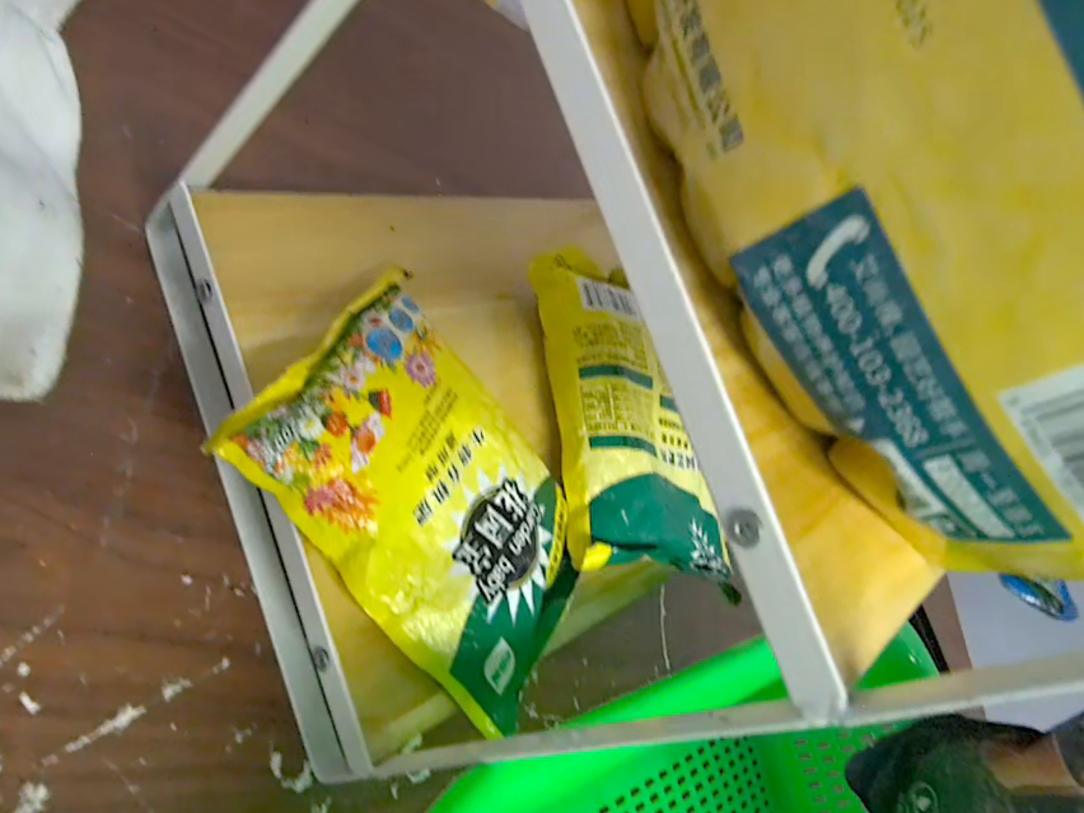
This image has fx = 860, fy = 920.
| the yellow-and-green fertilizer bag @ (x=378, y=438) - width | 8.8 cm. |
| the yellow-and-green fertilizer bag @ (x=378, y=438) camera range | 29.3 cm. |
